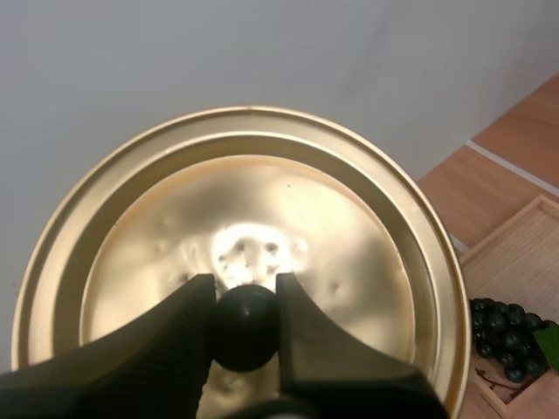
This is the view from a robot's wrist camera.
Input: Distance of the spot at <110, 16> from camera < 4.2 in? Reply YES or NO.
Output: NO
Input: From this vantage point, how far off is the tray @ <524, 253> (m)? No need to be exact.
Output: 0.46 m
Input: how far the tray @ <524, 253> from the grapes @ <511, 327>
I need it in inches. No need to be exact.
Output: 5 in
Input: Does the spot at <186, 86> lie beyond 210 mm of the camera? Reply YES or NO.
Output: YES
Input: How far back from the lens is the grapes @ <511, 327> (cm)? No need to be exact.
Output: 38 cm
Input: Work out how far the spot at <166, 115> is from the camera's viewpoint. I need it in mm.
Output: 277 mm
